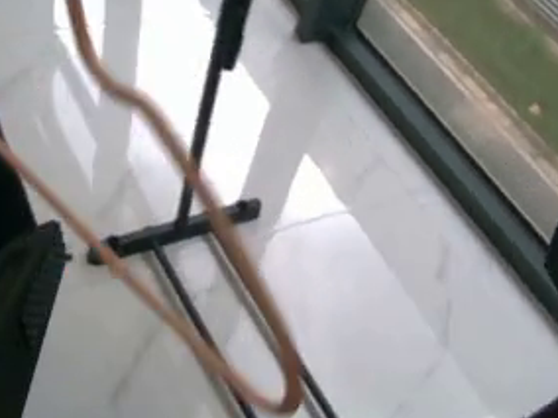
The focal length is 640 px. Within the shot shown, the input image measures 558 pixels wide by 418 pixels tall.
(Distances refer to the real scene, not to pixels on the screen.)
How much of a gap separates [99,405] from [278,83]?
109.9 cm

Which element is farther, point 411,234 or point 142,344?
point 411,234

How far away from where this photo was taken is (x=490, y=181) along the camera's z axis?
5.595ft

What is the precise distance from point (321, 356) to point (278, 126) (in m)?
0.697

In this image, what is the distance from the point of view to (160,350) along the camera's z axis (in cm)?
124.3

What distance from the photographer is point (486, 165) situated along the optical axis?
1.701 m

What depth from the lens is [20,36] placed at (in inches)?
67.70

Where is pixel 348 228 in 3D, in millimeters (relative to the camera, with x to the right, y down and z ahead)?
(175, 51, 1599)

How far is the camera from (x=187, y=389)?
3.957 ft

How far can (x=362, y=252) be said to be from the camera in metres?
1.564

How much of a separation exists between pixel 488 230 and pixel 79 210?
40.54 inches

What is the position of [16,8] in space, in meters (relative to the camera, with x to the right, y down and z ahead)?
(-0.737, -0.563, 1.785)

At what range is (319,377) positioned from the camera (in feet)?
4.256

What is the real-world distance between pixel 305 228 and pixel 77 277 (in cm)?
56.1

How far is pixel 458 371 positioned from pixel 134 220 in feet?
2.649

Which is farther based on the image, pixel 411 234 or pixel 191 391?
pixel 411 234

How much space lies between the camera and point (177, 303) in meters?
1.313

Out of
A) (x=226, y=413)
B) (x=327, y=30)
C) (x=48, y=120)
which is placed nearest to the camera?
(x=226, y=413)

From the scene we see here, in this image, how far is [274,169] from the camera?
5.448ft

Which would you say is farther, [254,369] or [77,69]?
[77,69]

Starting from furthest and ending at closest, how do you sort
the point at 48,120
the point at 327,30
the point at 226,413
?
the point at 327,30
the point at 48,120
the point at 226,413

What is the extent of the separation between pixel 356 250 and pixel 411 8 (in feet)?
2.341

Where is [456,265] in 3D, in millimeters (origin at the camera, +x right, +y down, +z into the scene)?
(450, 146, 1612)
